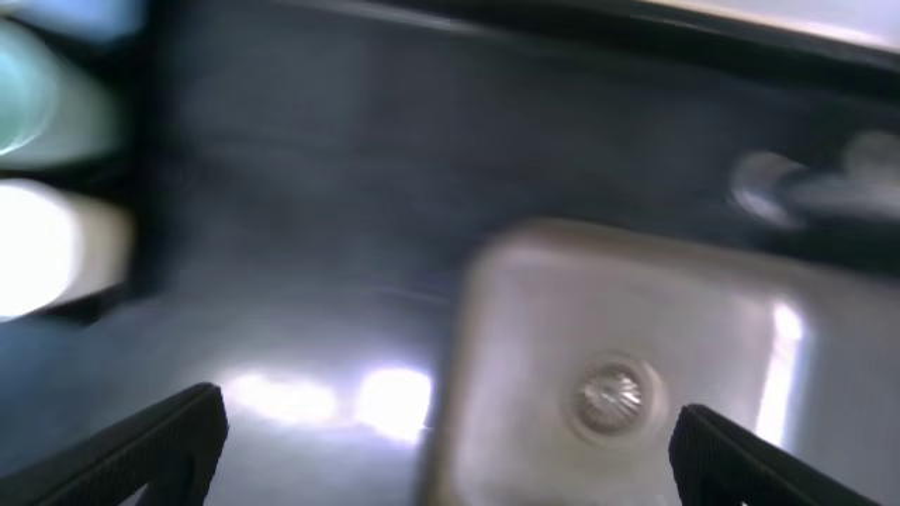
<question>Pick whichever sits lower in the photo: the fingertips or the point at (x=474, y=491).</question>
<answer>the point at (x=474, y=491)</answer>
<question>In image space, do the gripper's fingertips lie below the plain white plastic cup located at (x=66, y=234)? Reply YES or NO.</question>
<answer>YES</answer>
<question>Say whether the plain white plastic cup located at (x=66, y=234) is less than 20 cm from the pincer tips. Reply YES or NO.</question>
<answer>NO</answer>
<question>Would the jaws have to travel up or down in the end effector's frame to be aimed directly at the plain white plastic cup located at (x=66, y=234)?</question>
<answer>down</answer>
